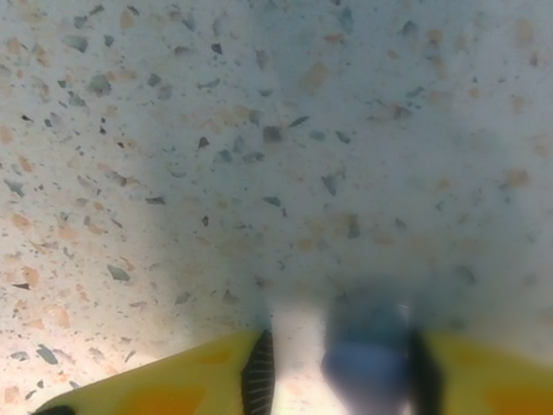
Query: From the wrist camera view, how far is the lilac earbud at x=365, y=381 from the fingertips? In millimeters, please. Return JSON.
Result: {"estimate_mm": 10}
